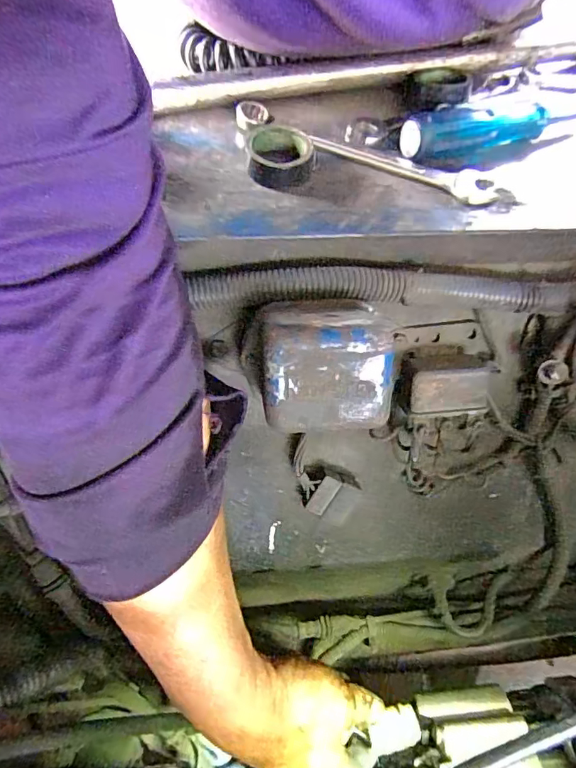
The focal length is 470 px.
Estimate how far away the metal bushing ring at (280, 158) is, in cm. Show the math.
Edges: (247, 151), (315, 151)
Actual size ≈ 4.1 cm
Apparent size = 315 - 247 = 68 px
Depth = focal length · actual size / apparent size = 470 · 4.1 / 68 = 28.3 cm
